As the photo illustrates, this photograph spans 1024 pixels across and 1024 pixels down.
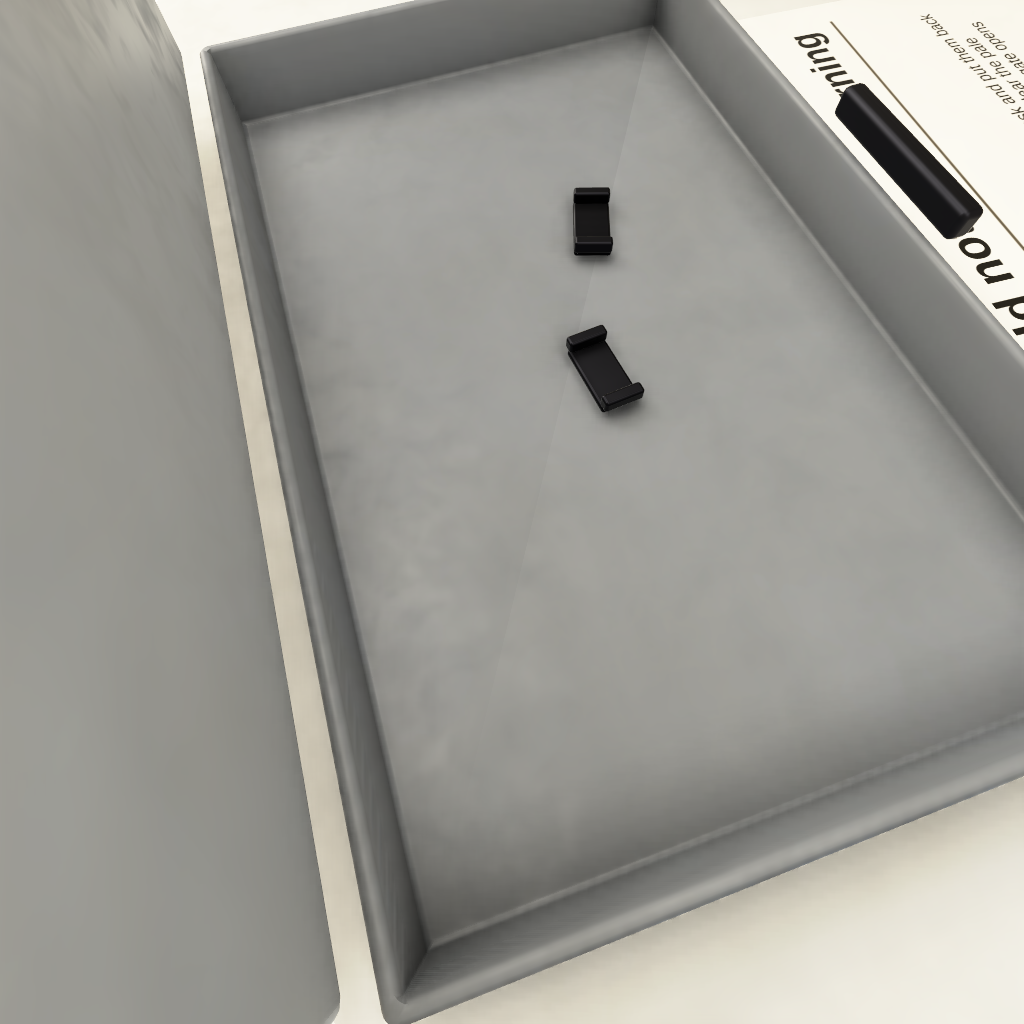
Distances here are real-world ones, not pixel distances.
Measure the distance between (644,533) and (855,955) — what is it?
206 mm

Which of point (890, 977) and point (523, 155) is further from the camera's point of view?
point (523, 155)

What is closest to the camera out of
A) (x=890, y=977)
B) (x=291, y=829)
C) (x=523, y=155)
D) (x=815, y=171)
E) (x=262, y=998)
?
(x=262, y=998)

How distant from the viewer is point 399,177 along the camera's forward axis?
1.448 ft

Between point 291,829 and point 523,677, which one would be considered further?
point 523,677

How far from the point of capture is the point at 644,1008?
241 mm

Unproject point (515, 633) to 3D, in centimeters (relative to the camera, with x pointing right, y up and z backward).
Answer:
(0.2, -6.3, -30.0)

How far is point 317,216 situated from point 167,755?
0.40 m

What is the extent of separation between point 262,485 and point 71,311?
7.45 inches

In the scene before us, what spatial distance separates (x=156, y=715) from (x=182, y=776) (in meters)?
0.02

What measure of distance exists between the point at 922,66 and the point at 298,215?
525mm

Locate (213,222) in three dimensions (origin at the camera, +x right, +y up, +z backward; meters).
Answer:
(-0.226, 0.219, -0.437)

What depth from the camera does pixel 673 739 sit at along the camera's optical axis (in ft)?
0.91

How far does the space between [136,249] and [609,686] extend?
0.28 metres

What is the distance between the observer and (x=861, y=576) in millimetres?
306

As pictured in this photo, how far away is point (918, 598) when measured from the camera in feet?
0.98

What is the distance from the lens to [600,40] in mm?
503

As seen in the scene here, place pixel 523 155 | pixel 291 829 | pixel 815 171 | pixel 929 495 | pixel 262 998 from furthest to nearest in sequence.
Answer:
pixel 523 155
pixel 815 171
pixel 929 495
pixel 291 829
pixel 262 998

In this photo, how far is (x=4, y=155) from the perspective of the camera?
0.505 ft

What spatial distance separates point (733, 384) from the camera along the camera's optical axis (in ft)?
1.17

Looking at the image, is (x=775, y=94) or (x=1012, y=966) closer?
(x=1012, y=966)

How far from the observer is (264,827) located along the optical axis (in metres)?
0.18

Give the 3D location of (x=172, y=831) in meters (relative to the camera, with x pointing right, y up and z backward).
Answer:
(-0.080, -0.075, -0.135)
